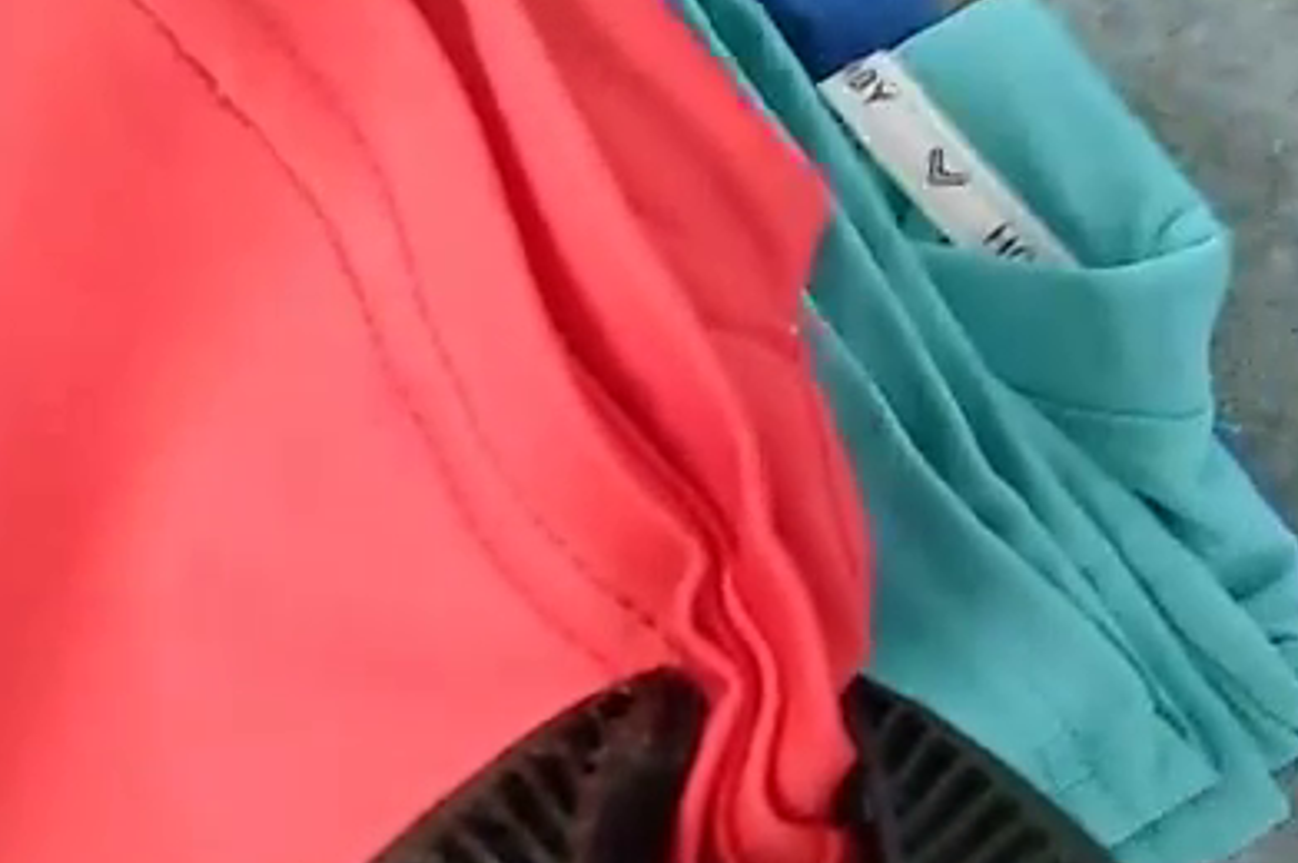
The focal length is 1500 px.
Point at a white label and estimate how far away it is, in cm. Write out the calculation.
Position in the image: (921, 151)
Opposite edges: (851, 67), (1023, 265)
Span in pixels = sqrt((1023 - 851)**2 + (265 - 67)**2) = 262 px
Actual span ~ 3.4 cm
Depth = focal length * actual span / span in pixels = 1500 * 3.4 / 262 = 19.5 cm
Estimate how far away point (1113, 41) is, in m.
0.236
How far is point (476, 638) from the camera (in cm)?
14.9
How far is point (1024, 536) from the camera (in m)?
0.190
